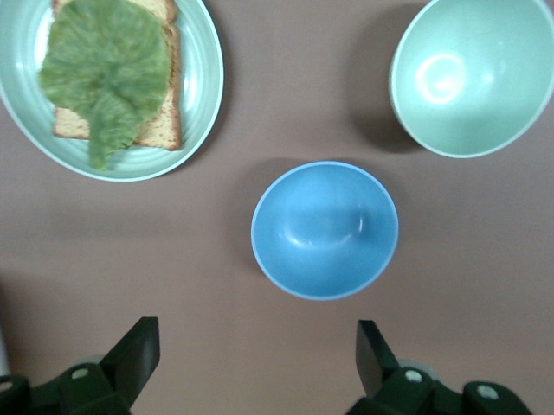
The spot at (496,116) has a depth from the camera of 30.4 centimeters.
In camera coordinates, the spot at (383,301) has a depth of 39.3 centimeters.
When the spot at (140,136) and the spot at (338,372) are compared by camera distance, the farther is the spot at (338,372).
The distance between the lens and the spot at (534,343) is 41.4 centimeters.
